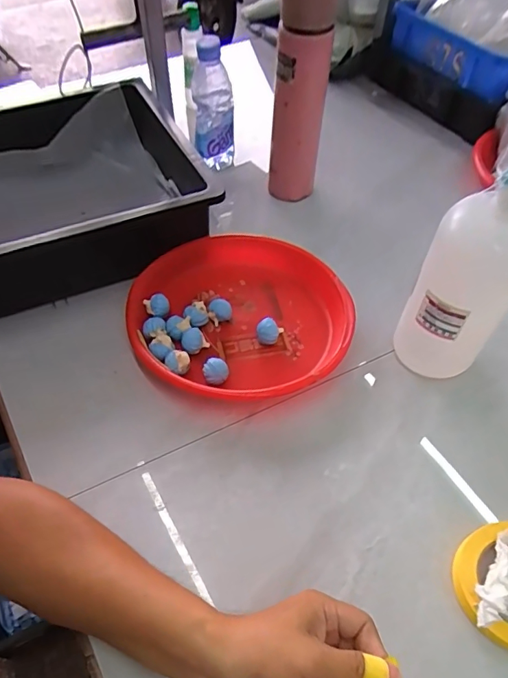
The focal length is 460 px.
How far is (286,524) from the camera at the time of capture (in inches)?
15.84

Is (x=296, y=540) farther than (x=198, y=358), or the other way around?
(x=198, y=358)

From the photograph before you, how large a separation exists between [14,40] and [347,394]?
266.3 cm

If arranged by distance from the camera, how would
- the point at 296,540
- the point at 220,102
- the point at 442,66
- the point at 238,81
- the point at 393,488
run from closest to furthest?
the point at 296,540, the point at 393,488, the point at 220,102, the point at 442,66, the point at 238,81

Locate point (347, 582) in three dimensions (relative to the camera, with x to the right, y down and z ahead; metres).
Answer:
(0.084, 0.218, 0.369)

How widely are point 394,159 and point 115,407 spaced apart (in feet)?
2.01

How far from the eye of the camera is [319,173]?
2.617 ft

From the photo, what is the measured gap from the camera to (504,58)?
2.638ft

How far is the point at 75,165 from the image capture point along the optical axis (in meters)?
0.75

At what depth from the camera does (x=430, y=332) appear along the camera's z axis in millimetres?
482

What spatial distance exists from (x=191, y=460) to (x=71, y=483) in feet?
0.40

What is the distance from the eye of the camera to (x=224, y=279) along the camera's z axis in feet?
2.02

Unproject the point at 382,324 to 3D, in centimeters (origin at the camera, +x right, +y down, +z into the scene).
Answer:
(15.6, -0.6, 58.7)

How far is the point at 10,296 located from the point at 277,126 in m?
0.41

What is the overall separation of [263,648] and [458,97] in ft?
2.77

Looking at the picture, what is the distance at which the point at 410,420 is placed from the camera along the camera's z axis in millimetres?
496

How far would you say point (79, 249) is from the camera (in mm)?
538

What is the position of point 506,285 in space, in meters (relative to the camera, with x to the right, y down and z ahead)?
(0.222, -0.037, 0.437)

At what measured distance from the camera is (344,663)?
0.26 m

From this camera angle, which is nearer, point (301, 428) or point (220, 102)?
point (301, 428)

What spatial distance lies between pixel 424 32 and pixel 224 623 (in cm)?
92.4

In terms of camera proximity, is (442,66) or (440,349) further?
(442,66)

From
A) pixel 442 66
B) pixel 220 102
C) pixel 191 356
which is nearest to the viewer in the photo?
pixel 191 356
